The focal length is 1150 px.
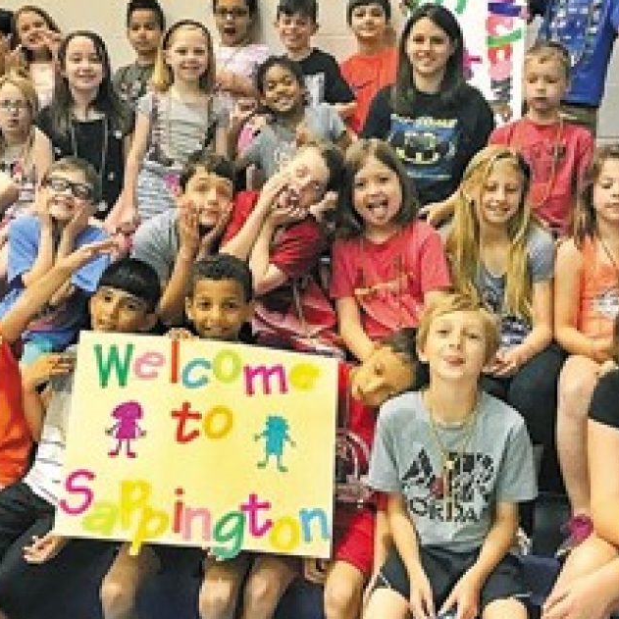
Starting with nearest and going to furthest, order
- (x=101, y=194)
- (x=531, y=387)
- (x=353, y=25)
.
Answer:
(x=531, y=387)
(x=101, y=194)
(x=353, y=25)

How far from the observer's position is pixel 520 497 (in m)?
2.22

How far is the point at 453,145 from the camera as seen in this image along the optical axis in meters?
3.34

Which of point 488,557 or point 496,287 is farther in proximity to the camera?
point 496,287

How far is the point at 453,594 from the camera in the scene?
215 centimetres

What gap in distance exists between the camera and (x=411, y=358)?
8.09ft

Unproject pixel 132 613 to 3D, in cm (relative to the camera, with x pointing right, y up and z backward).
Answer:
(-36, -62, -237)

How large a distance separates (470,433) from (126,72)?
2878 mm

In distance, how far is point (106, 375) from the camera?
2.49 m

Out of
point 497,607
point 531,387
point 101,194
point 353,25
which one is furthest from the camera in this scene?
point 353,25

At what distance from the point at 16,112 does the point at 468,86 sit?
1.53 metres

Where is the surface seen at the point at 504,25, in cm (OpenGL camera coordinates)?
(66, 96, -387)

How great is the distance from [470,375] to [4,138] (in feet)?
7.47

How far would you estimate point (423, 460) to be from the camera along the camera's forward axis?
225 centimetres

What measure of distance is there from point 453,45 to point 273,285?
3.28 ft

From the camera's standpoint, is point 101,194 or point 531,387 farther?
point 101,194

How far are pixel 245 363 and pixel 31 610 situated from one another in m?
0.72

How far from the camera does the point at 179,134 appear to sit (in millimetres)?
3731

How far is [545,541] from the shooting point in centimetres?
262

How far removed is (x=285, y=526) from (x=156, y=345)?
477mm

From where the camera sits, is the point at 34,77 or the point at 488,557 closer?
the point at 488,557

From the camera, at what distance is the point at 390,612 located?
84.7 inches

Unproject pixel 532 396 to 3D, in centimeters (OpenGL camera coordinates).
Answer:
(50, -19, -261)
